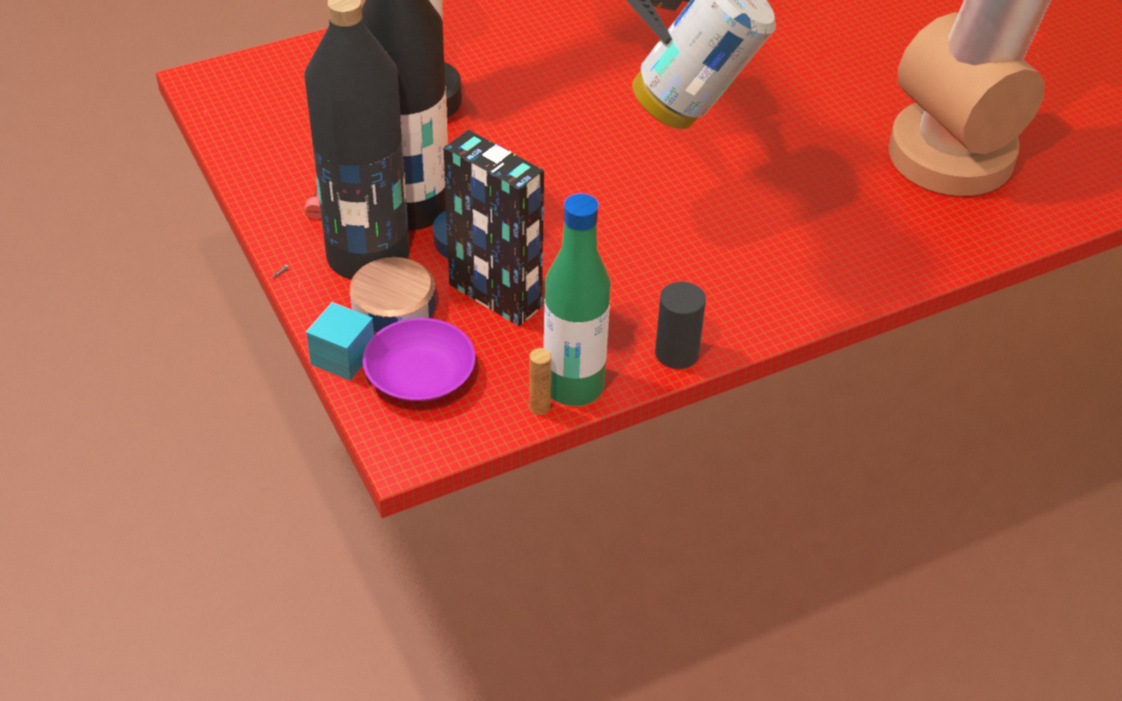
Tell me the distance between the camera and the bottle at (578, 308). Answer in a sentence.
The distance from the camera to the bottle at (578, 308) is 1.39 metres.
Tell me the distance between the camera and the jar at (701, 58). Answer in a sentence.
The distance from the camera to the jar at (701, 58) is 1.31 metres.
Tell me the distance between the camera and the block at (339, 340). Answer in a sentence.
The distance from the camera to the block at (339, 340) is 1.48 metres.
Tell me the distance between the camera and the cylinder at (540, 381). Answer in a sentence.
The distance from the camera to the cylinder at (540, 381) is 1.44 metres.
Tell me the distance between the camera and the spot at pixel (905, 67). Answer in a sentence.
The distance from the camera to the spot at pixel (905, 67) is 1.69 metres.
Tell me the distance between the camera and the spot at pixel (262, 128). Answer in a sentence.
The distance from the camera to the spot at pixel (262, 128) is 1.77 metres.
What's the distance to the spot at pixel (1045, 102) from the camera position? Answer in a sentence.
The depth of the spot at pixel (1045, 102) is 1.84 metres.
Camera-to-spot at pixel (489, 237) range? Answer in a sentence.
From where the picture was taken, the spot at pixel (489, 237) is about 1.50 metres away.
